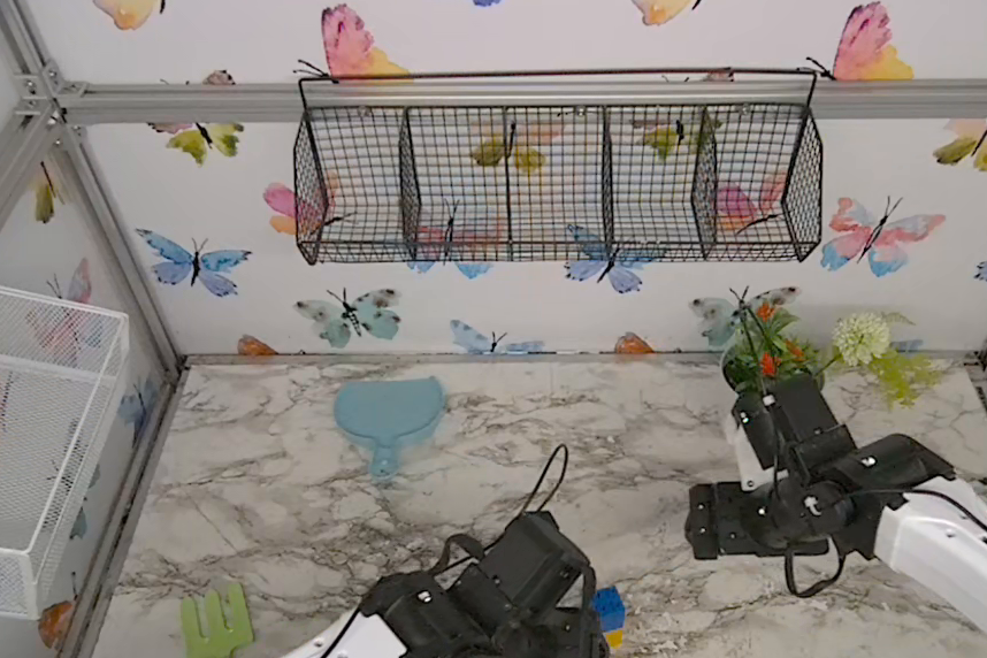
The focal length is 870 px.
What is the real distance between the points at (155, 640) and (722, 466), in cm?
70.9
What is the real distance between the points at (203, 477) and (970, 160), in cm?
102.2
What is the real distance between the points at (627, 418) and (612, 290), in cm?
17.8
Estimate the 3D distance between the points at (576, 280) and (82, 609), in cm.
74.4
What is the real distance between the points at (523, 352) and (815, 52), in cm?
55.1
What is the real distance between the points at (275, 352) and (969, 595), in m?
1.022
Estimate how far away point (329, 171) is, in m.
0.999
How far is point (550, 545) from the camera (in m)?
0.599
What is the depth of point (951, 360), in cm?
123.9
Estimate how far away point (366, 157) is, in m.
0.987
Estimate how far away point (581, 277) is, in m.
1.171
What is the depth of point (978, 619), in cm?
53.3
